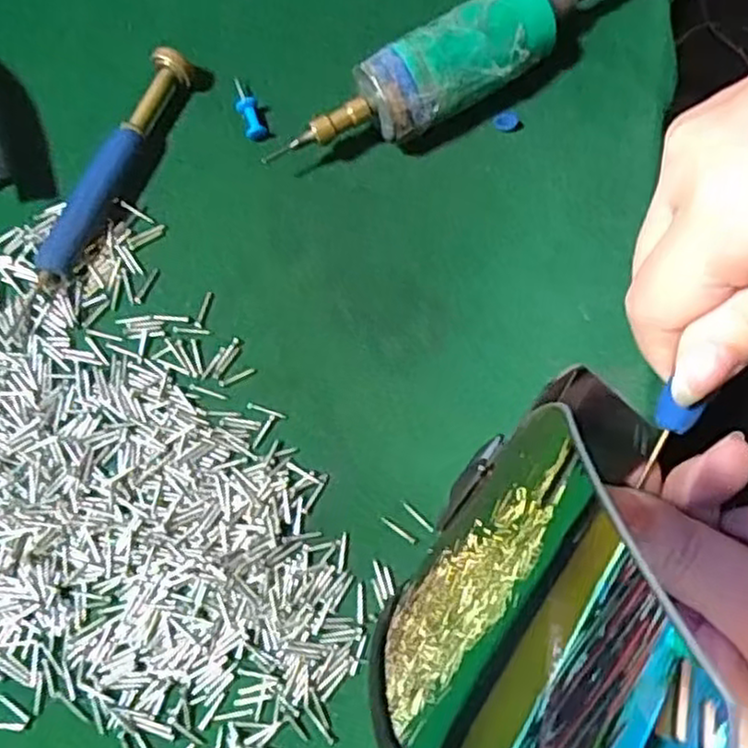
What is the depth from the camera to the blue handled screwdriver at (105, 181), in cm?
24.4
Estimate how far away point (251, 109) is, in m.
0.25
